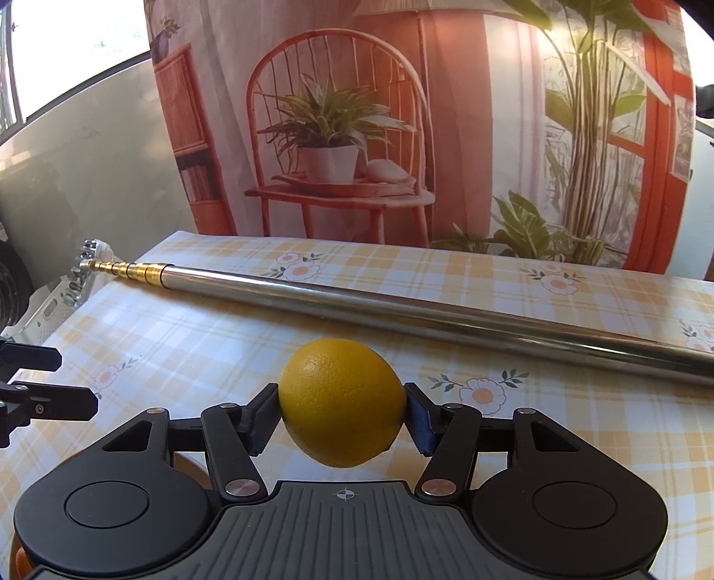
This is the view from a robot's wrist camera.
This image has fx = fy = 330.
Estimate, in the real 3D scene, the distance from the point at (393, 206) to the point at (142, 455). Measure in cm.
64.9 cm
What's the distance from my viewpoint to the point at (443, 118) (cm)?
48.9 cm
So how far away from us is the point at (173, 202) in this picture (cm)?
107.8 cm
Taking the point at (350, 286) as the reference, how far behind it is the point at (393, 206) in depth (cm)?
32.4 cm
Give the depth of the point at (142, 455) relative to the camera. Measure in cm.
6.1 cm
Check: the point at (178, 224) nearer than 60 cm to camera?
No
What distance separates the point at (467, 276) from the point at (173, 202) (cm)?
113.7 cm
